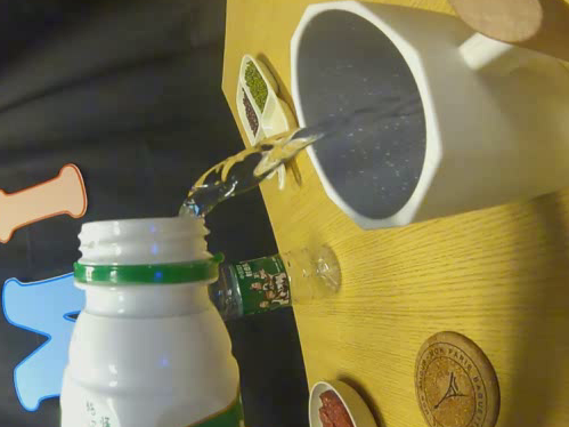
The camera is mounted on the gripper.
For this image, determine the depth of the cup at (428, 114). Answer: 3.0in.
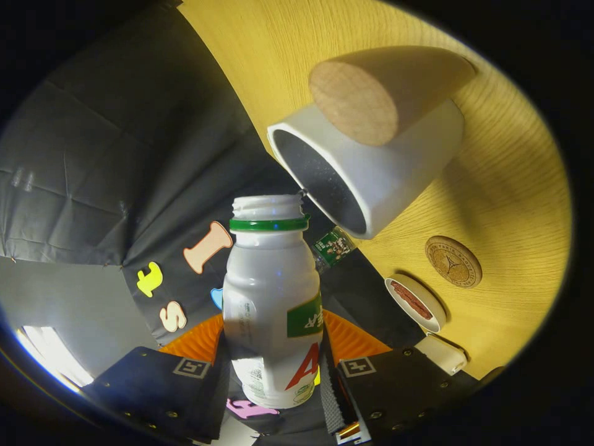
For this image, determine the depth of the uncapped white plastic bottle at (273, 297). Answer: 3.2in.
